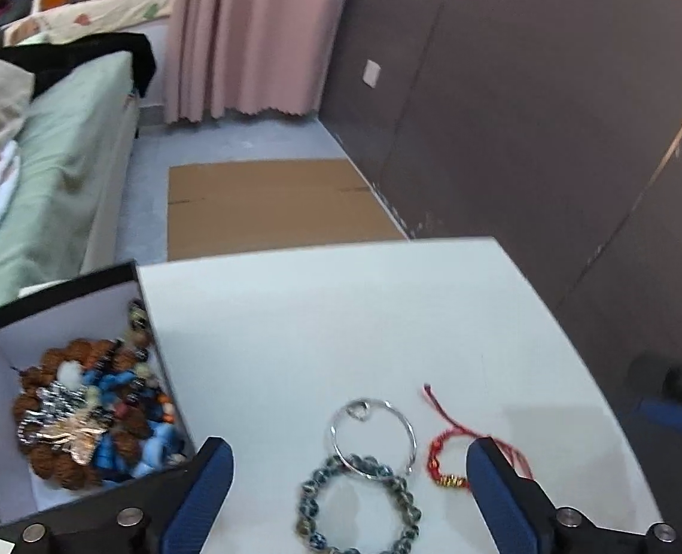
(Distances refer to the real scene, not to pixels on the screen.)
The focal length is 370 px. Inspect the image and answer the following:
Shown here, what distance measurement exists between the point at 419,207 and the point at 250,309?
88.8 centimetres

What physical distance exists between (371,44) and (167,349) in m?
1.34

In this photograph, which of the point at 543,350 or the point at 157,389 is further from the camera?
the point at 543,350

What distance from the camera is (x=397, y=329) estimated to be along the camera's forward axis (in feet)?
0.83

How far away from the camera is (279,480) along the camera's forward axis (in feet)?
0.54

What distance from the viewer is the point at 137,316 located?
0.17m

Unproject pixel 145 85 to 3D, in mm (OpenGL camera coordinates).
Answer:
(-668, 703, -1033)

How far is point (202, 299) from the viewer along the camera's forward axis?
0.777 feet

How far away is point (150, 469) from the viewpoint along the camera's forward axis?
0.12 m

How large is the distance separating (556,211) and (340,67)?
3.831 feet

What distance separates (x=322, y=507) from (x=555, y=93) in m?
0.78

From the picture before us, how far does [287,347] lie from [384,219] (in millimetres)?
969

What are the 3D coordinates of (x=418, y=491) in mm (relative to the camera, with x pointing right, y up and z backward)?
(43, -115, -172)

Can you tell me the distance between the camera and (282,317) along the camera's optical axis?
0.786 ft

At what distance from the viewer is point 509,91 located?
2.242ft

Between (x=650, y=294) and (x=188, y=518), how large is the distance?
2.172ft

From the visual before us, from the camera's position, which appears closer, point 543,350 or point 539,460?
point 539,460

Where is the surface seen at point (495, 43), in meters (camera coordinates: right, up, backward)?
(0.348, 0.569, -0.685)

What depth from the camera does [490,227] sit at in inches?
31.36

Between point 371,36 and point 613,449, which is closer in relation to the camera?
point 613,449

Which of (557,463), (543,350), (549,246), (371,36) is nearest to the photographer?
(557,463)

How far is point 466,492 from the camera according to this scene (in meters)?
0.17

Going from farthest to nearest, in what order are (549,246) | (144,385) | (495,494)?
(549,246)
(144,385)
(495,494)
